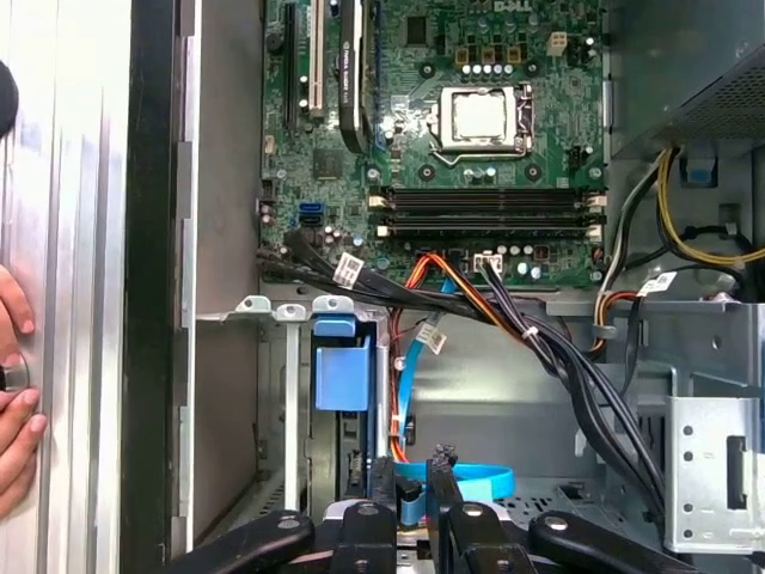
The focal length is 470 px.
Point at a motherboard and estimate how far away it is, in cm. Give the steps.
Pixel: (432, 124)
Edge pixels: (263, 144), (603, 144)
Size in the image = 603 - 263 = 340 px
True size ~ 24.2 cm
Depth = focal length * true size / size in the image = 470 * 24.2 / 340 = 33.5 cm
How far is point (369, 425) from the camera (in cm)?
20.7
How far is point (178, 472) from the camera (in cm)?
19.0
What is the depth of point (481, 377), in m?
0.350
